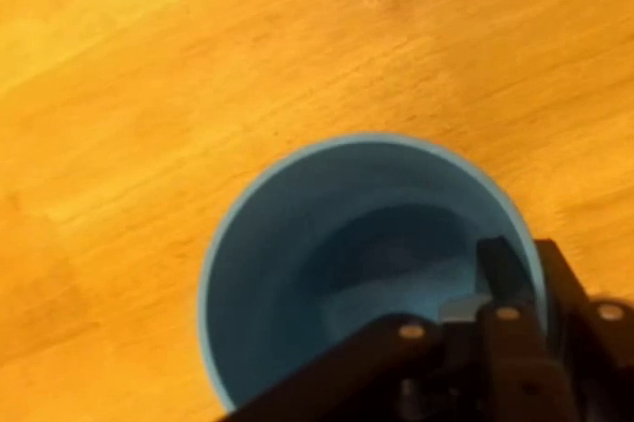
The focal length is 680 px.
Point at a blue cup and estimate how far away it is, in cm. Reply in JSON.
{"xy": [352, 230], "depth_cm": 20.7}
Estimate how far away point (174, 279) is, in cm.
39.3
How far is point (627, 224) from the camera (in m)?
0.326
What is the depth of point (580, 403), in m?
0.130
